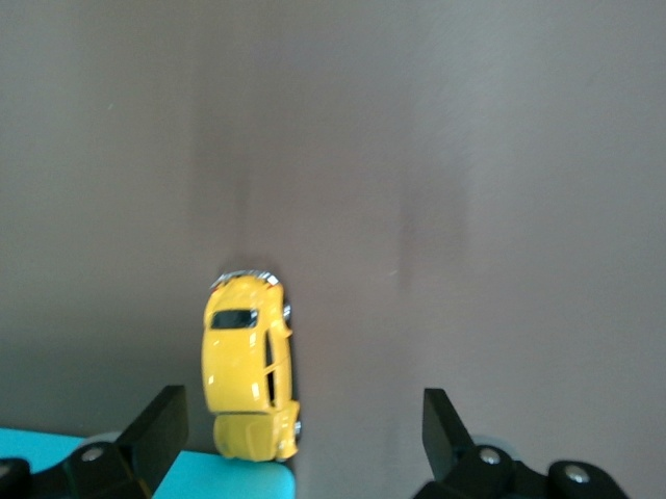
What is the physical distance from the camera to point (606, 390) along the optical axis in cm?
21.4

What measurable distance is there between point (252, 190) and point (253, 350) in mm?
92

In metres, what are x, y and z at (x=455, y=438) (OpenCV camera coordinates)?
(0.034, 0.054, 0.115)

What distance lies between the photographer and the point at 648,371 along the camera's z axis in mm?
211

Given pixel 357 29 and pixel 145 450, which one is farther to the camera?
pixel 357 29

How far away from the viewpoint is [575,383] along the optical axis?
0.216 metres

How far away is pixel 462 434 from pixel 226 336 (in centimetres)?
13.2

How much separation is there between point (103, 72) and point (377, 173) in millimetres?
181

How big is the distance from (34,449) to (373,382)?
0.208m

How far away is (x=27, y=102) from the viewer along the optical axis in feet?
0.837

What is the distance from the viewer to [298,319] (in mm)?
237

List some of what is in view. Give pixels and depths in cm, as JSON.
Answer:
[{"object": "car", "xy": [249, 365], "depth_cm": 20.6}]

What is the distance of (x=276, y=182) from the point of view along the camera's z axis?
235 millimetres

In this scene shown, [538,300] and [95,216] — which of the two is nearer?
[538,300]

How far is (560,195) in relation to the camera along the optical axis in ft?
0.700

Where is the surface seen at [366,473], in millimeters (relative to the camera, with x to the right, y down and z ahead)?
(18, 131, 235)

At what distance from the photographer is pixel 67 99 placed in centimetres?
25.1

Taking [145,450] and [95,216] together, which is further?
[95,216]
